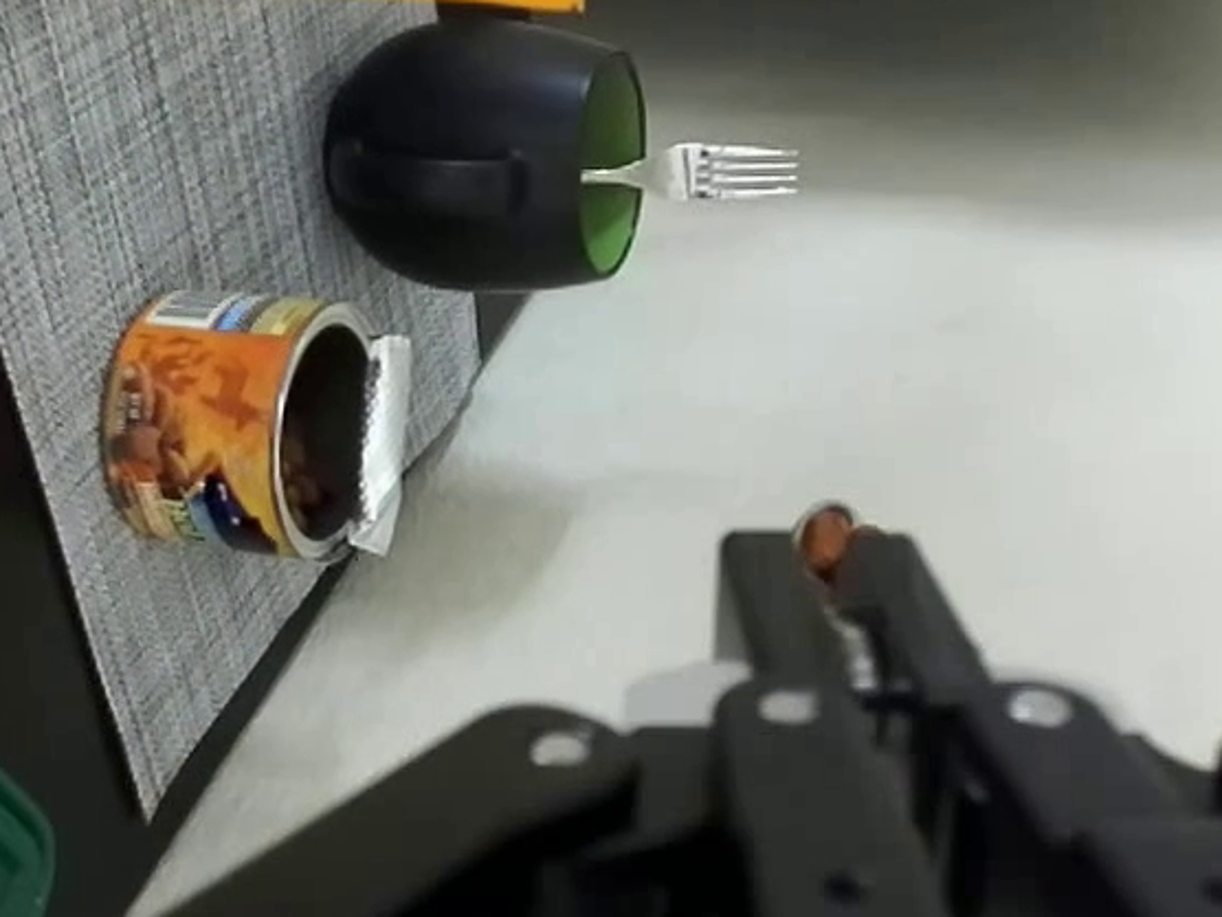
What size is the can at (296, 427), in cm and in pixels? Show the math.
Real size ≈ 10.4 cm
Endpoints: (101, 399), (408, 443)
Apparent size = √((408 - 101)² + (443 - 399)²) = 310 px
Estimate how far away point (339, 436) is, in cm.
54.4
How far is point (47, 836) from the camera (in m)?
0.489
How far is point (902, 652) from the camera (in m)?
0.142
